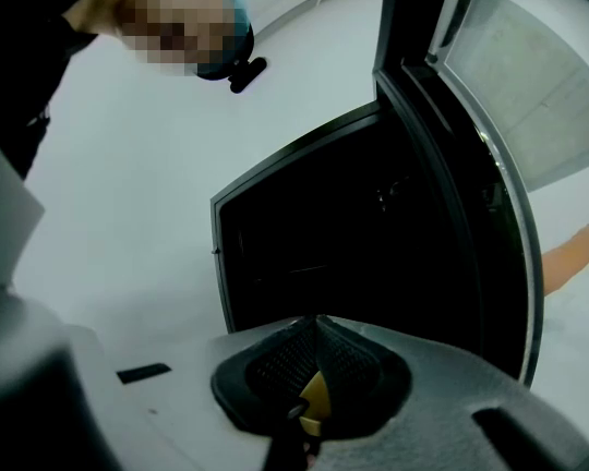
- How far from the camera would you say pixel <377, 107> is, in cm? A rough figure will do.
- approx. 12 cm
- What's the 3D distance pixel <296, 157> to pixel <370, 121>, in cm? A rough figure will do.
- approx. 8 cm
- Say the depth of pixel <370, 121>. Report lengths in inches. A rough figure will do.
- approx. 5 in
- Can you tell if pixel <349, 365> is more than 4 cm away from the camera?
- yes
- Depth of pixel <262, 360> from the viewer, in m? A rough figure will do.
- approx. 0.06 m
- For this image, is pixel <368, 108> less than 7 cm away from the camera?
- no
